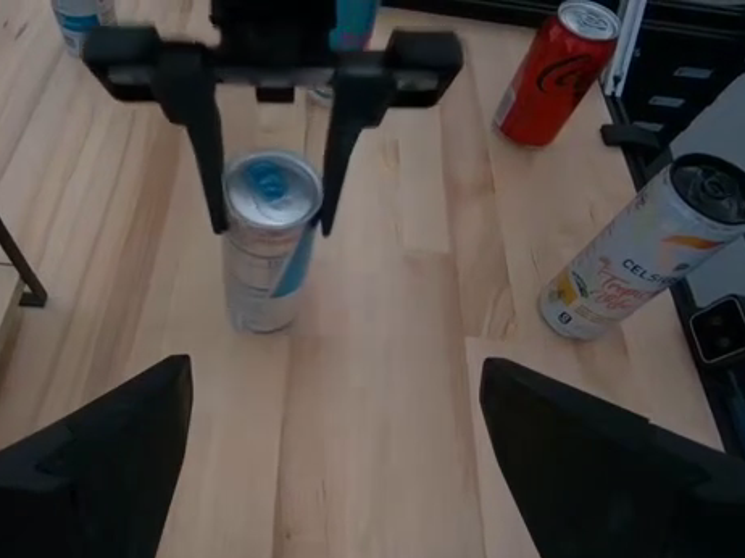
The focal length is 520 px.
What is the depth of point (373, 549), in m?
0.33
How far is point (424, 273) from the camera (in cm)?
44.3
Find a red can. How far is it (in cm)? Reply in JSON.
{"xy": [568, 55], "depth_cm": 44.8}
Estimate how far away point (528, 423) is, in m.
0.09
